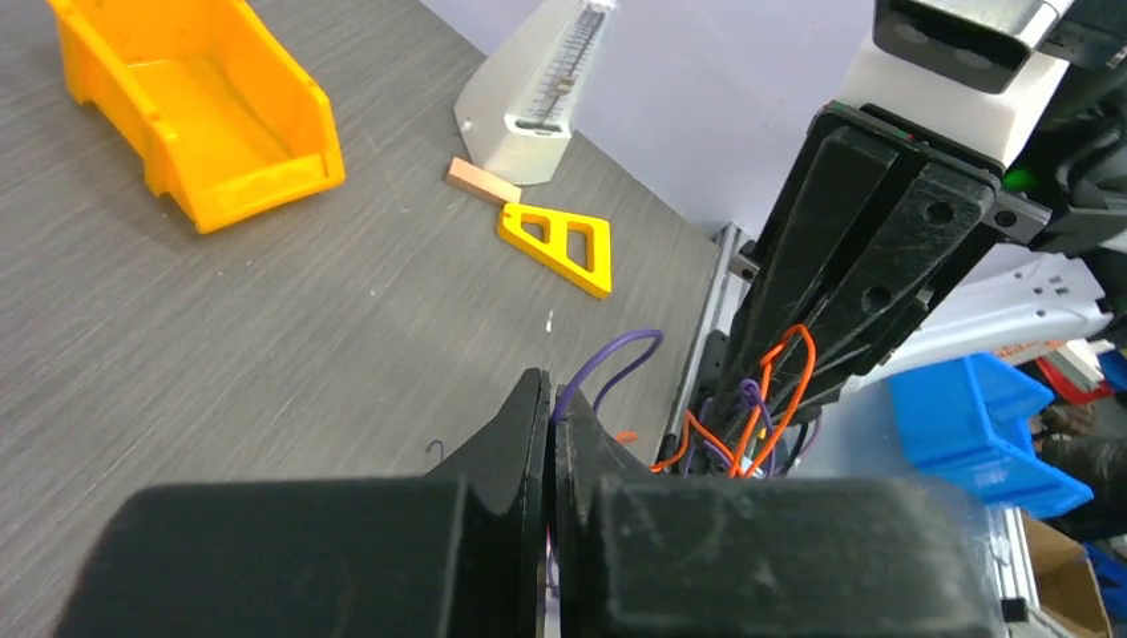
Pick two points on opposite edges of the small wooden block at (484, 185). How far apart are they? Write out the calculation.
Real size ~ 7.3 cm
Edge pixels: (449, 168), (516, 201)
Size in pixels = sqrt((516 - 449)**2 + (201 - 168)**2) = 75 px
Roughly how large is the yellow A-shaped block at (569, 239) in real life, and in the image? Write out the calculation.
Real size ~ 12.3 cm
Edge pixels: (510, 203), (611, 265)
Size in pixels = sqrt((611 - 510)**2 + (265 - 203)**2) = 119 px
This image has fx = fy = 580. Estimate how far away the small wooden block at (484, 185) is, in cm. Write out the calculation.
Distance = focal length * real size / size in pixels = 580 * 7.3 / 75 = 56.5 cm
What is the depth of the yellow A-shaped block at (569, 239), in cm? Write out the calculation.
Distance = focal length * real size / size in pixels = 580 * 12.3 / 119 = 59.9 cm
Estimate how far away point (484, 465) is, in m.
0.09
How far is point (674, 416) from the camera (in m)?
0.57
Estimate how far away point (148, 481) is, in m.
0.33
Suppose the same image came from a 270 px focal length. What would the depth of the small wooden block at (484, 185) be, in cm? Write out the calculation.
Distance = focal length * real size / size in pixels = 270 * 7.3 / 75 = 26.3 cm
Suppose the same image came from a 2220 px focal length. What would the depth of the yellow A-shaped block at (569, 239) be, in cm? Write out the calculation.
Distance = focal length * real size / size in pixels = 2220 * 12.3 / 119 = 229.5 cm
